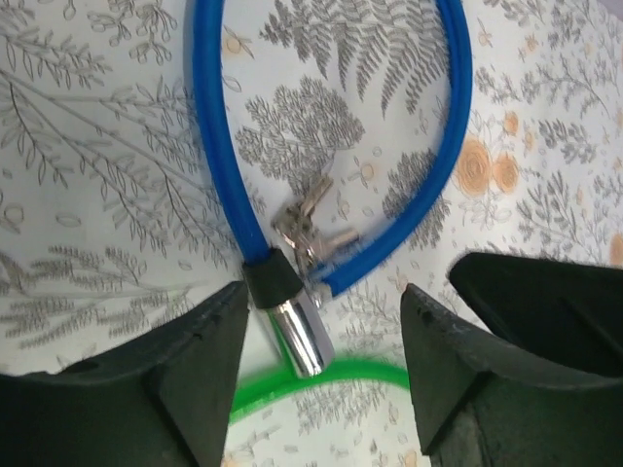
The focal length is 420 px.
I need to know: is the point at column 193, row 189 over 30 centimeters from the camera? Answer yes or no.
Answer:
No
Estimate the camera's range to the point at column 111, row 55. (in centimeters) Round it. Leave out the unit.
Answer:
16
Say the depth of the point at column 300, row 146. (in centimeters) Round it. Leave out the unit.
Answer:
21
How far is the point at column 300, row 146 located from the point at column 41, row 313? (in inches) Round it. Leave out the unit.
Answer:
5
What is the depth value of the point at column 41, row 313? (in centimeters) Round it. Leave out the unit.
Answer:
16
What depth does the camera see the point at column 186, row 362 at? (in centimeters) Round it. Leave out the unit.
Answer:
9
